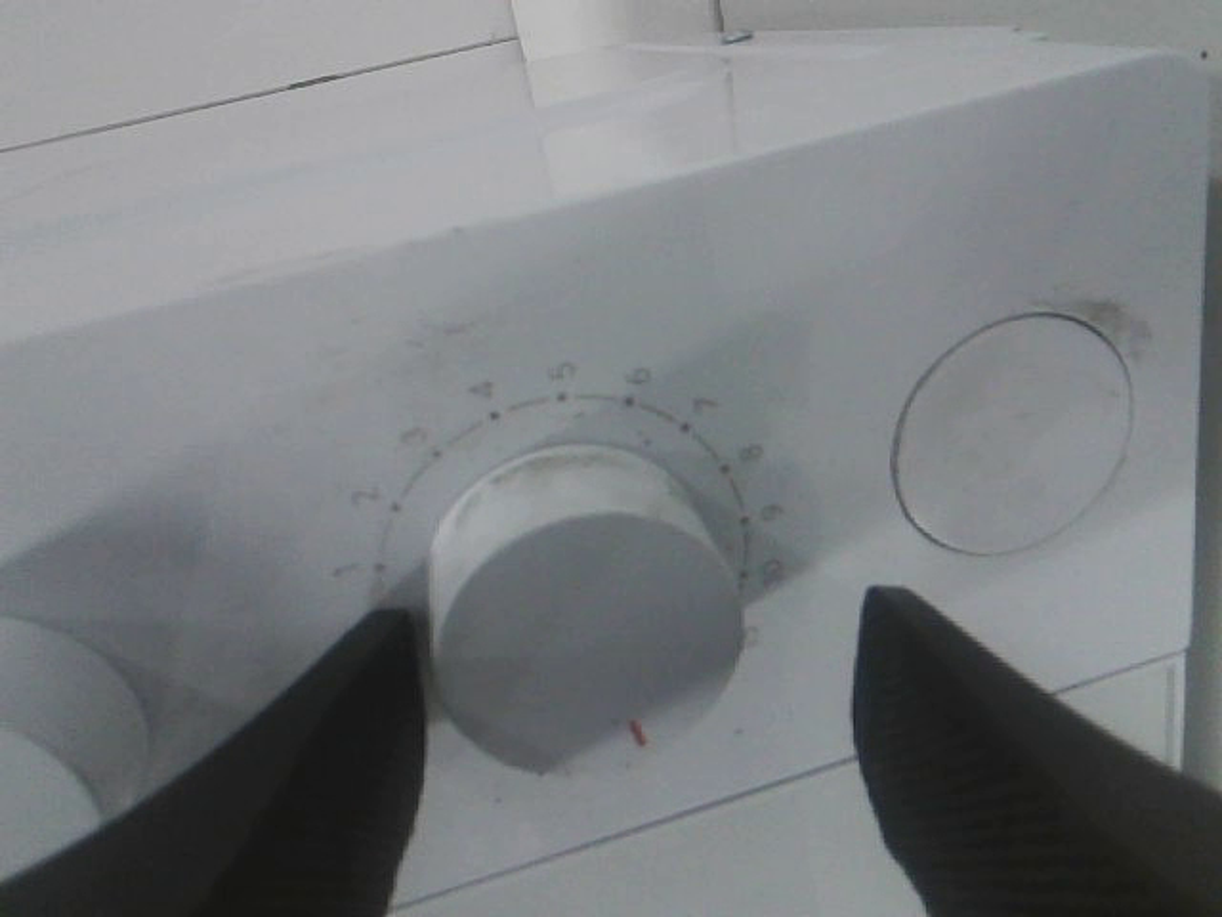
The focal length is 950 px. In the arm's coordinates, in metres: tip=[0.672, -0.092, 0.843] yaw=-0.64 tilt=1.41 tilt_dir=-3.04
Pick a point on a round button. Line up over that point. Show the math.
Round button: pixel (1012, 434)
Going straight down, the gripper lands at: (612, 671)
Offset right in the picture ≈ -0.017 m (measured in the arm's xy plane; from this camera angle, the point appears right of the landing spot)
Offset up in the picture ≈ 0.008 m
Picture right, in the arm's axes = (cos(yaw), sin(yaw)) = (cos(-0.64), sin(-0.64)) = (0.802, -0.597)
Picture up, in the arm's axes = (-sin(yaw), cos(yaw)) = (0.597, 0.802)
Move = offset right * picture right + offset up * picture up = -0.017 * (0.802, -0.597) + 0.008 * (0.597, 0.802) = (-0.009, 0.017) m
Target = tip + move = (0.672, -0.092) + (-0.009, 0.017) = (0.663, -0.075) m
Distance to move = sqrt((-0.009)^2 + 0.017^2) = 0.019 m
Already lined up (within 0.02 m)? 0.019 < 0.02, so yes
